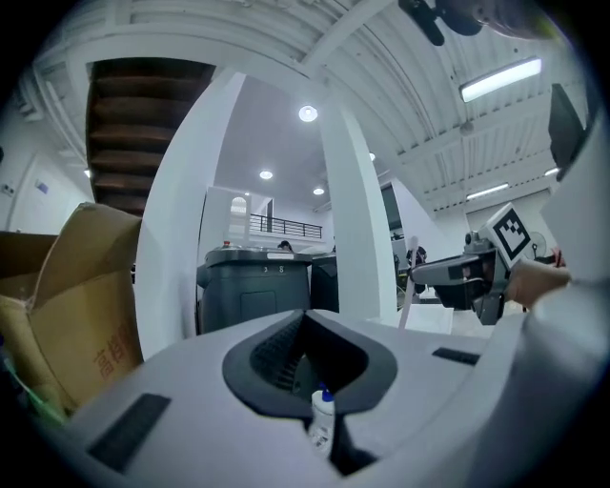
Relative to the camera, is point [249, 152] nearer than point [425, 268]?
A) No
B) Yes
A
which one is more distant point [395, 179] or point [321, 202]
A) point [321, 202]
B) point [395, 179]
A
How much depth separates point [235, 318] from point [356, 269]?
A) 1.0 ft
B) 0.6 ft
B
How far is point [236, 148] from me, looking through this camera?
A) 31.0 ft
B) 14.6 ft
B
